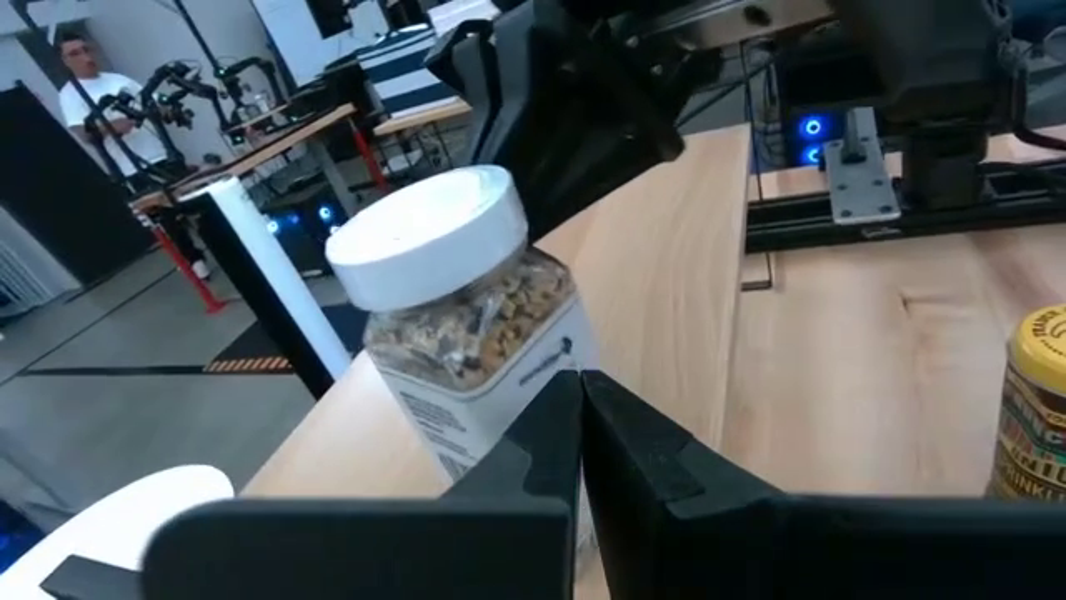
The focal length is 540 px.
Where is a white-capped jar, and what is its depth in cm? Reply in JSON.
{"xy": [478, 327], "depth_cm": 12.2}
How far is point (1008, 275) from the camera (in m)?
0.392
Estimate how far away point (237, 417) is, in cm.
232.8
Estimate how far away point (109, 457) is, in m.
2.406
